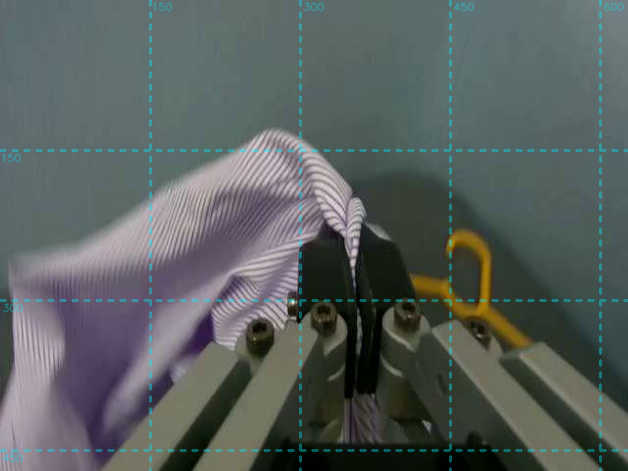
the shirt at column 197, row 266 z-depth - 15.6 cm
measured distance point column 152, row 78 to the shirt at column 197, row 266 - 28.8 cm
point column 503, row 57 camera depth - 45.0 cm
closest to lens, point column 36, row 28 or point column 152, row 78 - point column 36, row 28
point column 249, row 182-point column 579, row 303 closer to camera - point column 249, row 182
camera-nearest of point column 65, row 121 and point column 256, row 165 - point column 256, row 165
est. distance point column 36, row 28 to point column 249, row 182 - 31.3 cm
